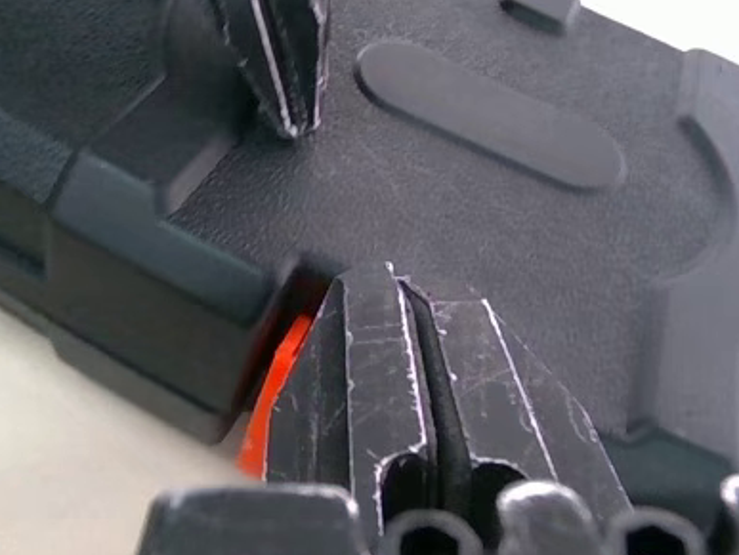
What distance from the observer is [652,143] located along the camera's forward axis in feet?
0.535

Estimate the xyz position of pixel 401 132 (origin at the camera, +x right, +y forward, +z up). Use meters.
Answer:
(0.006, 0.145, 0.028)

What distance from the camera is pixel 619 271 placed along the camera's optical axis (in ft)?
0.451

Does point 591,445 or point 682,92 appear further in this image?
point 682,92

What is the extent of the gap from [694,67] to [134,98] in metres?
0.131

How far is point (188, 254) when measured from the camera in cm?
11.7

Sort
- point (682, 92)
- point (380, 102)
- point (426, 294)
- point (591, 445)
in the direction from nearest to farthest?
1. point (591, 445)
2. point (426, 294)
3. point (380, 102)
4. point (682, 92)

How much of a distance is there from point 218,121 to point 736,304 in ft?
0.321

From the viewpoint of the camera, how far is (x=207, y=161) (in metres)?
0.126

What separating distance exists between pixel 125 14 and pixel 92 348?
0.207ft

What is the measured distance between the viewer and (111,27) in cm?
13.7

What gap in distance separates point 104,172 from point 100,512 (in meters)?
0.069

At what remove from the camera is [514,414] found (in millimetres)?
68

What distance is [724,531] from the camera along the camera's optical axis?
50 millimetres

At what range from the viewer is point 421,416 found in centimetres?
6.6

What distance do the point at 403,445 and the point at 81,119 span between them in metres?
0.089

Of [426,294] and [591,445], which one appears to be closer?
[591,445]

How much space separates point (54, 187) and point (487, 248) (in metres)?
0.073

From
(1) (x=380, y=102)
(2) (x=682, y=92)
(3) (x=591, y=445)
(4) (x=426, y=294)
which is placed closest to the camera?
(3) (x=591, y=445)

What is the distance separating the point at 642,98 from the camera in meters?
0.172

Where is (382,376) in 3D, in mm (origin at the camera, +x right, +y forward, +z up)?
(1, 70, -9)

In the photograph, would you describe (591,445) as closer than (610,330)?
Yes

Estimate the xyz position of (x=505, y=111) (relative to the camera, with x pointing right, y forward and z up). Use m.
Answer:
(0.028, 0.157, 0.034)
